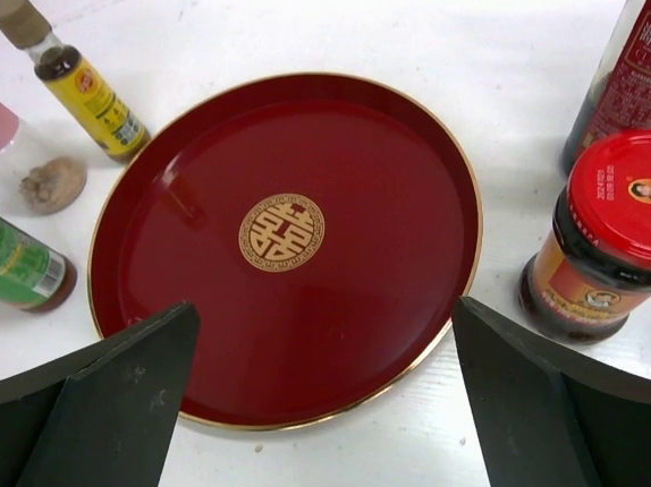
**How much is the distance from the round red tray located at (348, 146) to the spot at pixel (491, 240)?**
It's about 14.4cm.

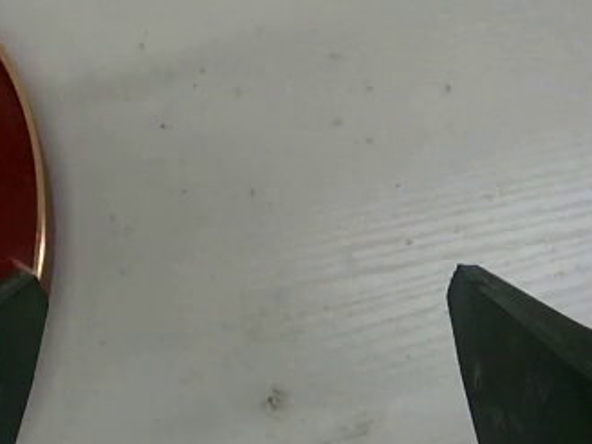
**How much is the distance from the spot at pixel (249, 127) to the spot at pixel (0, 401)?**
It's about 18.3cm.

